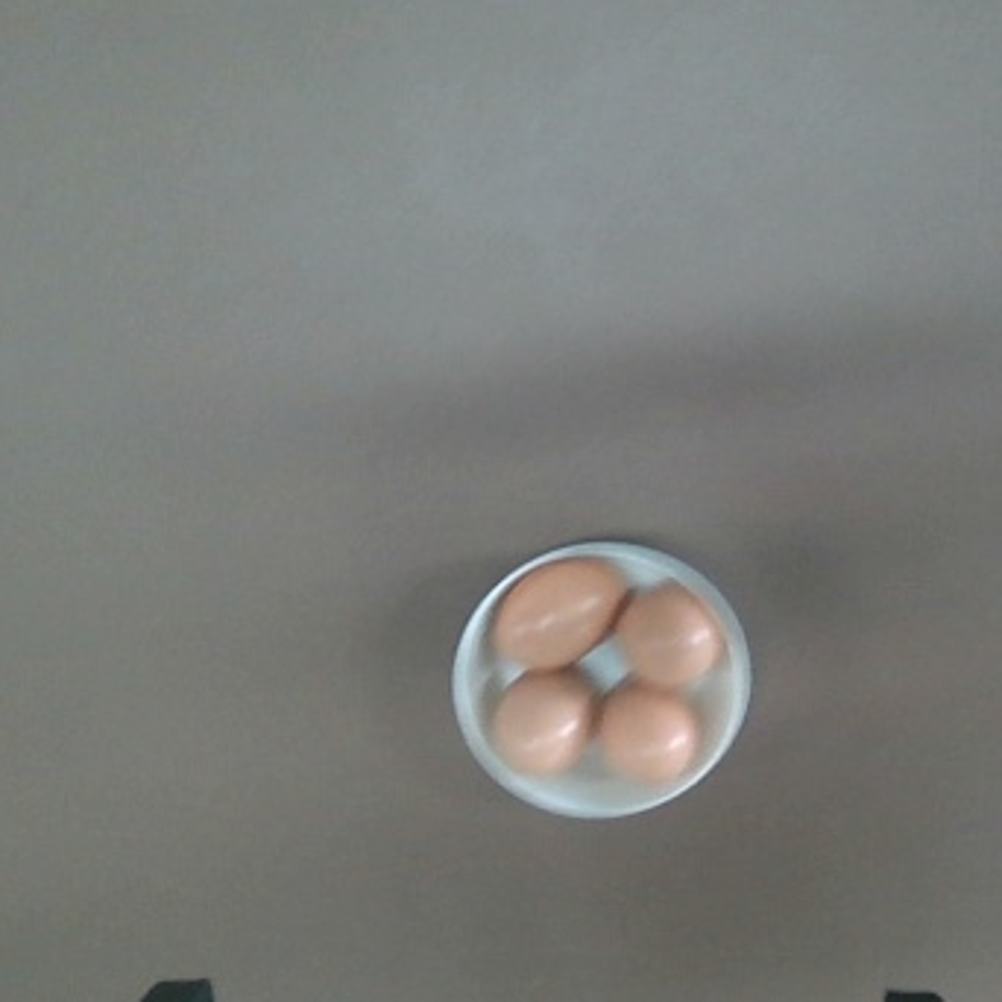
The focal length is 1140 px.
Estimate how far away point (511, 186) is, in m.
0.456
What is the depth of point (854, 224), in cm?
46.0
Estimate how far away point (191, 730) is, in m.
0.524
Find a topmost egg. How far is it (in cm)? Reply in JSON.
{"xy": [558, 610], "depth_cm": 46.5}
